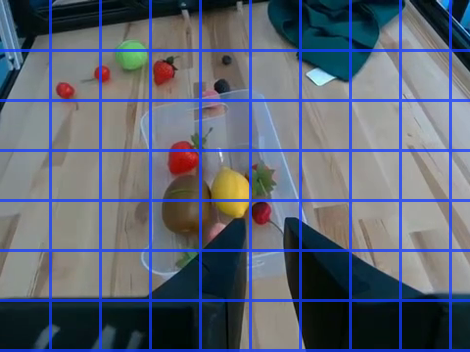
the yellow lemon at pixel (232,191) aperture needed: 45 mm.
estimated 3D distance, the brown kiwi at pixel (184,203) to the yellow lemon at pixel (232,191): 52 mm.
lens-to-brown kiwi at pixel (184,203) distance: 333 mm.
